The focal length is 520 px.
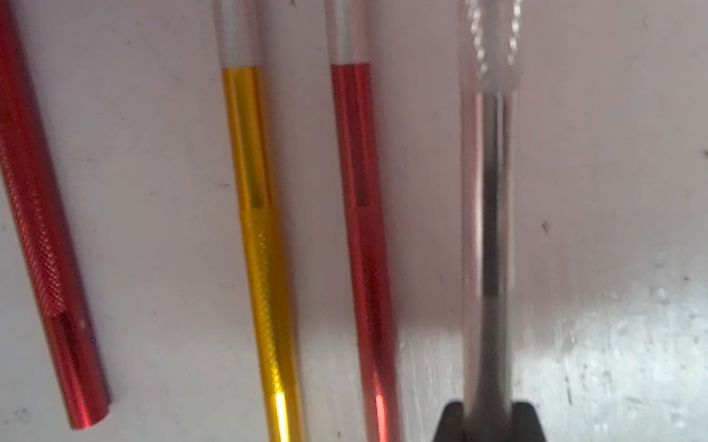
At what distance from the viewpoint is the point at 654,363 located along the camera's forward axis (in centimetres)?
10.7

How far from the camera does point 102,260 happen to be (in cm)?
13.7

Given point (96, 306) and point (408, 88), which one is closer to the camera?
point (408, 88)

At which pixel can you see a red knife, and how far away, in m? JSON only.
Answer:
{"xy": [15, 169], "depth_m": 0.129}

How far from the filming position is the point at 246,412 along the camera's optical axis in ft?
0.453

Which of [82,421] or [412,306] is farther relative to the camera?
[82,421]

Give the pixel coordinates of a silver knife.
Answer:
(490, 209)

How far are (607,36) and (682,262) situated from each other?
0.047m

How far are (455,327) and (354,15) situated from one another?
0.215 ft

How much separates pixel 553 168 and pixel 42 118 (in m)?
0.111

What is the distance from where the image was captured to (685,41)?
8.6cm

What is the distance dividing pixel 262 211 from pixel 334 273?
0.020m

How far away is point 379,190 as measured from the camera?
4.33 inches

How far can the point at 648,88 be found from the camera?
0.090 metres

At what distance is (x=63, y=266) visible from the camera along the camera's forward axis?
5.33 inches

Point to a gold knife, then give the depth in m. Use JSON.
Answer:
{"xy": [260, 249], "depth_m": 0.119}

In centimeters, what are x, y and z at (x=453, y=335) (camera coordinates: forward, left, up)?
(11.7, -2.3, -2.3)

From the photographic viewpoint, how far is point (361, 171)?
107 mm

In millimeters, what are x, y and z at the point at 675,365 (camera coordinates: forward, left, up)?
(106, -70, -30)
